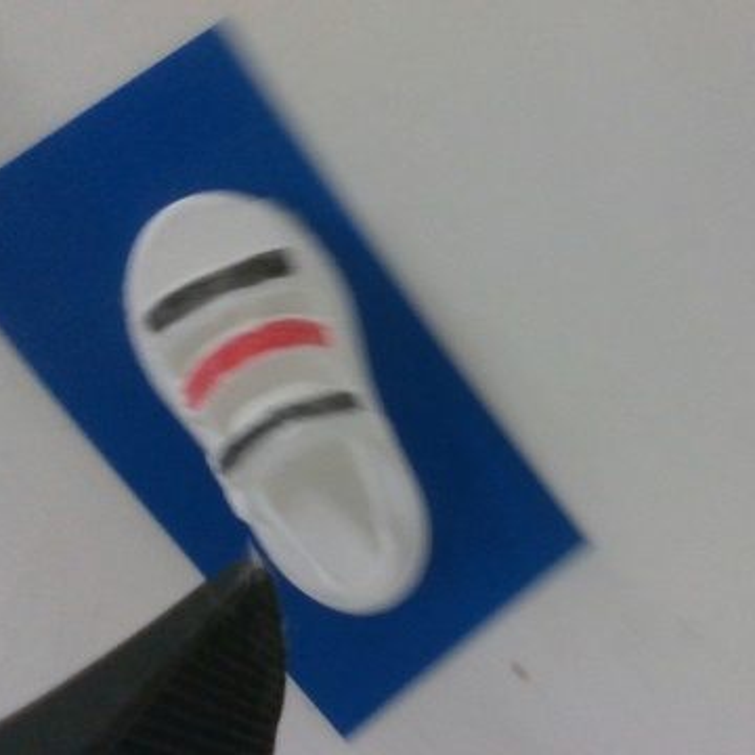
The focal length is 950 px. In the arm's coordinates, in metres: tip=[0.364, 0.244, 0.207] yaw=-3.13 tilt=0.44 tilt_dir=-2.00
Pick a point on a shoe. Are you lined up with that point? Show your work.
Shoe: pixel (267, 399)
Where the gripper would land: (424, 493)
Offset right in the image ≈ -0.047 m
Offset up in the image ≈ 0.030 m
Image right, in the arm's axes = (cos(yaw), sin(yaw)) = (cos(-3.13), sin(-3.13)) = (-1.000, -0.012)
Image up, in the arm's axes = (-sin(yaw), cos(yaw)) = (0.012, -1.000)
Move = offset right · image right + offset up · image up = -0.047 · (-1.000, -0.012) + 0.030 · (0.012, -1.000) = (0.047, -0.029) m
New position = tip + move = (0.364, 0.244) + (0.047, -0.029) = (0.411, 0.215) m
Distance to move = √(0.047² + (-0.029)²) = 0.055 m
Lined up (within 0.02 m)? 0.055 ≥ 0.02, so no
